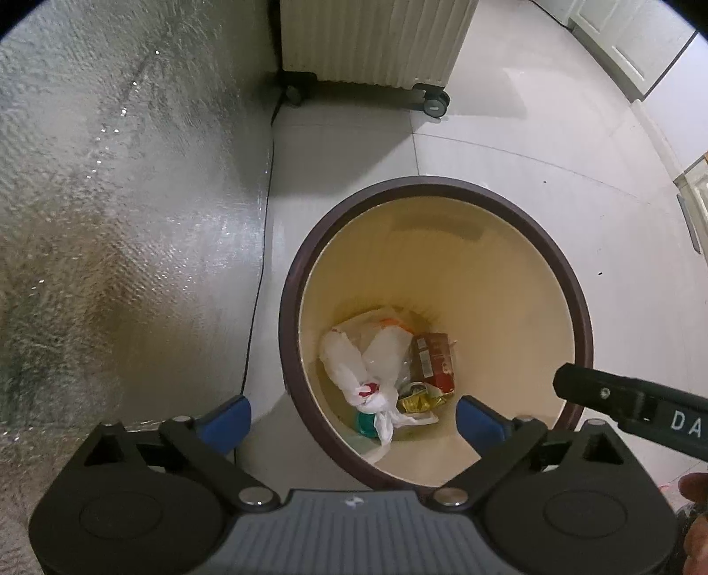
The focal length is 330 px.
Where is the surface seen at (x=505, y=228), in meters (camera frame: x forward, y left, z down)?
(0.263, -0.135, -0.085)

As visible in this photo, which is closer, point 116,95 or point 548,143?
point 116,95

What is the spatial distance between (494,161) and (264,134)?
47.2 centimetres

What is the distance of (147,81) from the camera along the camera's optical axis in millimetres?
126

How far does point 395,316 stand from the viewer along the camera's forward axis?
17.77 inches

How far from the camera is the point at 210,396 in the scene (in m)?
0.303

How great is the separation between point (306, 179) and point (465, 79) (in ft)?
1.929

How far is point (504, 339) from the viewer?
1.106ft

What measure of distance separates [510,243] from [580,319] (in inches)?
3.68

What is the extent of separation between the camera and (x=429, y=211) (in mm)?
270

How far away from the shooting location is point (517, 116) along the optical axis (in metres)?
0.664

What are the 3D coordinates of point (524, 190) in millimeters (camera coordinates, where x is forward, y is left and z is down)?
(589, -362, -282)

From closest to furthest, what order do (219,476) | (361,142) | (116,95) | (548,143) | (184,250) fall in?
(219,476) → (116,95) → (184,250) → (361,142) → (548,143)

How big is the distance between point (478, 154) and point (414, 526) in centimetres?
72.4

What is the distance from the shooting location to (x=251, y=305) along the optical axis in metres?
0.452

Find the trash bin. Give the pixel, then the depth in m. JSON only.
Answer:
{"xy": [436, 185], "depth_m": 0.243}

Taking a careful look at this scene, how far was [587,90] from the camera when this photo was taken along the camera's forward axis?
81.2cm

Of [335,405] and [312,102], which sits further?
[312,102]
